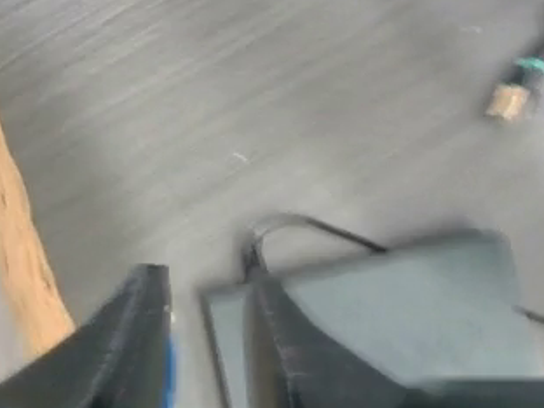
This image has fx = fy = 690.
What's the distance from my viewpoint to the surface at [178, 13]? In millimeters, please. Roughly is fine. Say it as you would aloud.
three hundred seventy-nine millimetres

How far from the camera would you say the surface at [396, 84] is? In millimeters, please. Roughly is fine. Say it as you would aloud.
three hundred ninety-eight millimetres

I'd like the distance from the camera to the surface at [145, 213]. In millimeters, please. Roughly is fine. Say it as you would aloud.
three hundred sixty-five millimetres

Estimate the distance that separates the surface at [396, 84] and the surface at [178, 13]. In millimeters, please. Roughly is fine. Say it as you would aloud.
one hundred thirty millimetres

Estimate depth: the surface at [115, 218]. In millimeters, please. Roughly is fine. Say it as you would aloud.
three hundred sixty-two millimetres

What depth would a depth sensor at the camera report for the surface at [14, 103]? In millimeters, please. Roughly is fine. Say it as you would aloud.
three hundred fifty-eight millimetres

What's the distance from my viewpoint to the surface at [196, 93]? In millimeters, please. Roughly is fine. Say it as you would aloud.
three hundred seventy-six millimetres

